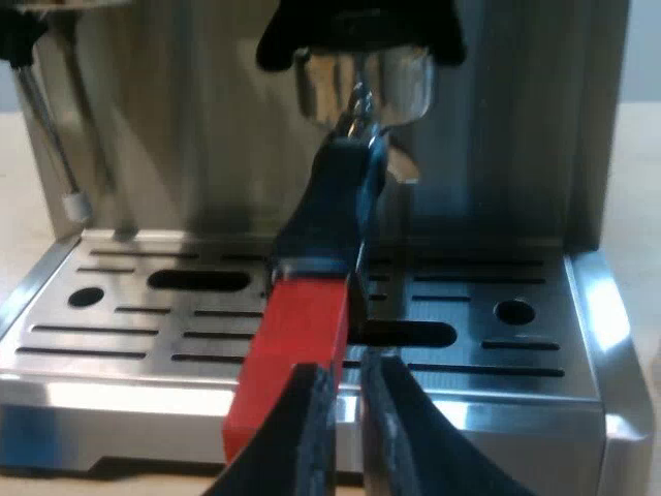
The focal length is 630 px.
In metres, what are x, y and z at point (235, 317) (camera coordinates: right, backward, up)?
(-0.052, -0.315, -0.029)

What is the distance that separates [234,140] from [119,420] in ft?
0.493

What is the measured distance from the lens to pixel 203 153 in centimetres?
34.1

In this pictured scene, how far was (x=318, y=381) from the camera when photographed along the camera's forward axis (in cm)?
10.1

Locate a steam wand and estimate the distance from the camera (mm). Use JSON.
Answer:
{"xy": [54, 134], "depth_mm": 337}

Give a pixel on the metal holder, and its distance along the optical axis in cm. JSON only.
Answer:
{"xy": [365, 81], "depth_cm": 23.6}

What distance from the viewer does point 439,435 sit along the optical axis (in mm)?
85

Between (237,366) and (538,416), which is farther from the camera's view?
(237,366)

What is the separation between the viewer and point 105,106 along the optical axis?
333 mm

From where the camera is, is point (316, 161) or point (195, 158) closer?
point (316, 161)

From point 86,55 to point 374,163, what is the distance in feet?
0.613

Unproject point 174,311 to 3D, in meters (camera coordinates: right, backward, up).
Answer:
(-0.085, -0.322, -0.027)

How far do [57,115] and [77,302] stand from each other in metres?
0.099

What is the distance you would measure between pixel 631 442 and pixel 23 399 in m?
0.259

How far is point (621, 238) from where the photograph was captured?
1.441ft

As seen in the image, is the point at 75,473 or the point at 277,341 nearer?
the point at 277,341

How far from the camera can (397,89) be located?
0.238 m

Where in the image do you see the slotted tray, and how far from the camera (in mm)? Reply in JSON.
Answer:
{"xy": [496, 357], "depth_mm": 278}

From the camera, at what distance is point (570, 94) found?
0.299 metres

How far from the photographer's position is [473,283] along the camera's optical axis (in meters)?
0.320
